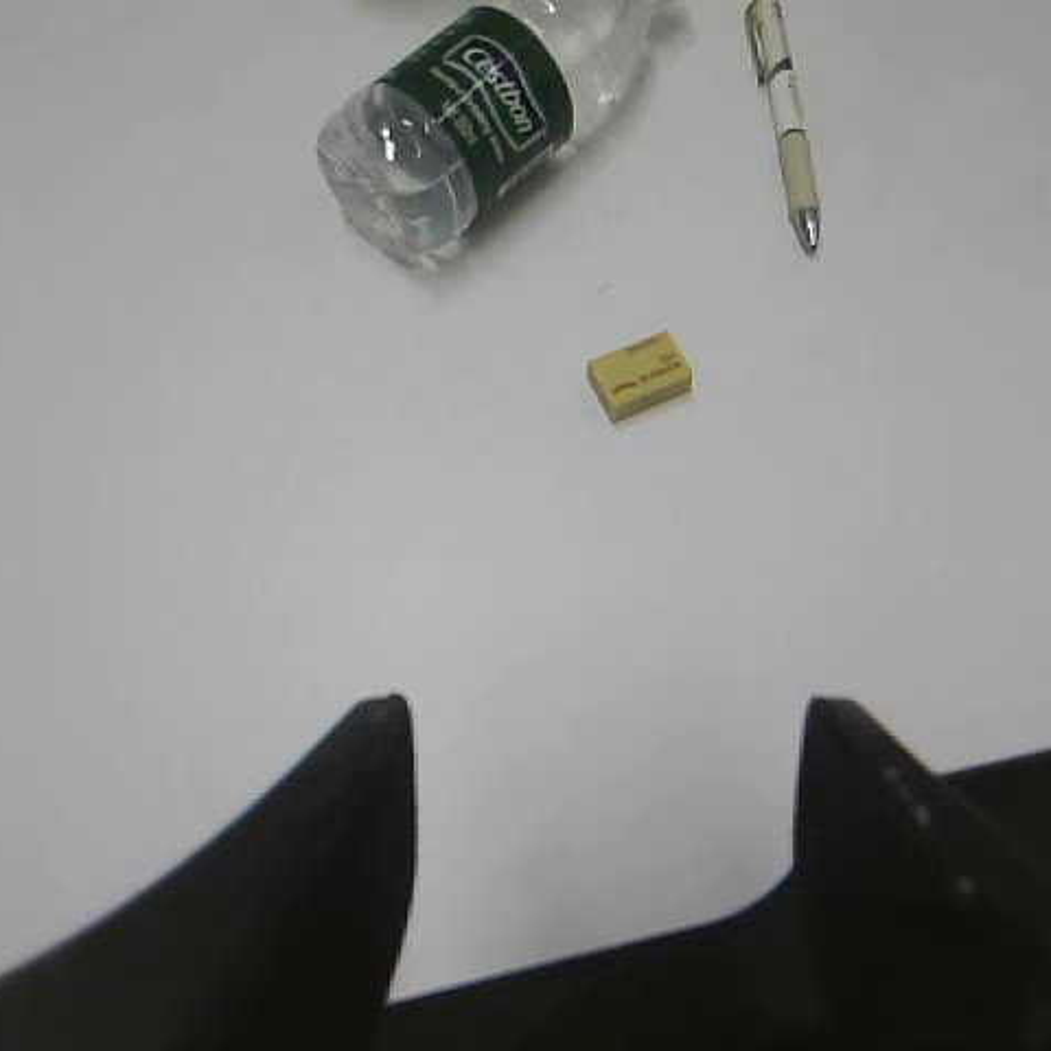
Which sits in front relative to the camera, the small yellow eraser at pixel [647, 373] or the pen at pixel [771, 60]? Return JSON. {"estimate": "small yellow eraser"}
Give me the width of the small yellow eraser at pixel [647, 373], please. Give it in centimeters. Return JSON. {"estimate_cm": 2.3}
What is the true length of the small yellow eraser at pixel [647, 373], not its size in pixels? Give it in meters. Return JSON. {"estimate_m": 0.033}
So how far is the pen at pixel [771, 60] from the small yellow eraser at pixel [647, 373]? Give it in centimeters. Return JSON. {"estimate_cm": 16.5}
